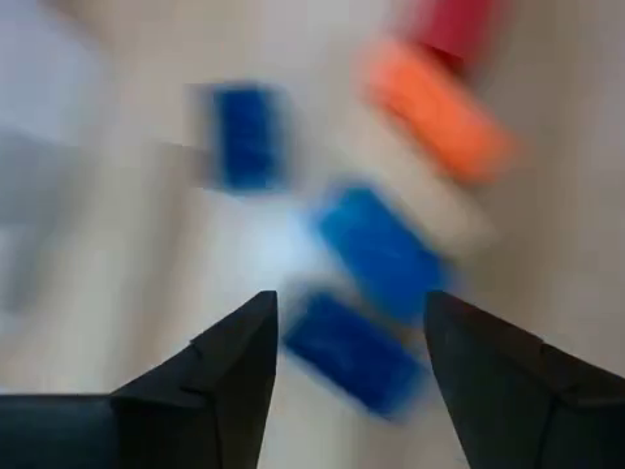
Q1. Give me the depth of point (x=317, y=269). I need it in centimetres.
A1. 20.8cm

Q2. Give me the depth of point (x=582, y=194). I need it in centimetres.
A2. 19.5cm

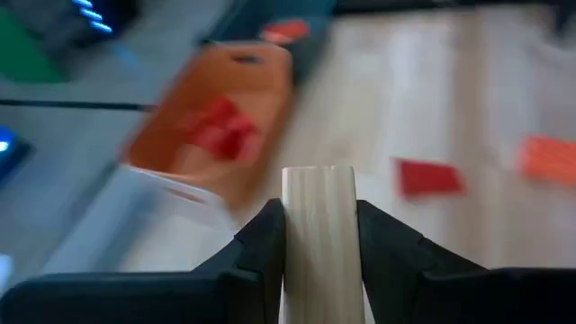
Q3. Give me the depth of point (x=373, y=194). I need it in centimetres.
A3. 29.2cm

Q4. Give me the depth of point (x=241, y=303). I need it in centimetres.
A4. 4.6cm

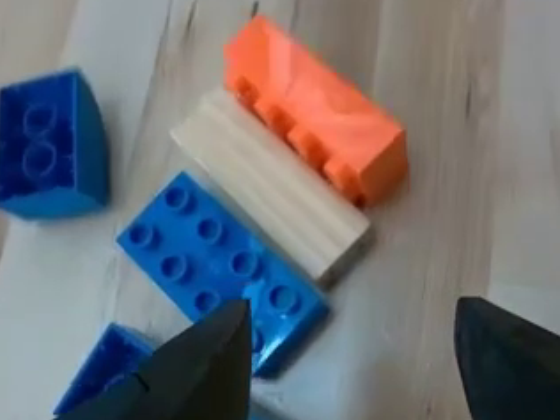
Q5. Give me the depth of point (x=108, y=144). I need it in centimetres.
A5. 22.5cm

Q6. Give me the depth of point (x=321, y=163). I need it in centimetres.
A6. 18.4cm

